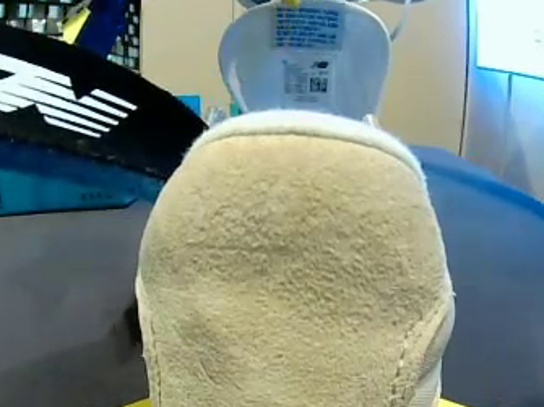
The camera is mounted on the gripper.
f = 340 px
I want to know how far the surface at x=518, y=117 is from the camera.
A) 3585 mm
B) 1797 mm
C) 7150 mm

B)

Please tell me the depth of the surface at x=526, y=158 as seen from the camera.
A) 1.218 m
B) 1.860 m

B)

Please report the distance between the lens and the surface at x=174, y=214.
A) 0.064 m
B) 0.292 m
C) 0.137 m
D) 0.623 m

A)

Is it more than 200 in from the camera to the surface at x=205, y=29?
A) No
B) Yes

A)

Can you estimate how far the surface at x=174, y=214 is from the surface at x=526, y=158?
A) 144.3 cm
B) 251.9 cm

B)

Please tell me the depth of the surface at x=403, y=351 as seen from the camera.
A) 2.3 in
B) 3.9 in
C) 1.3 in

A)

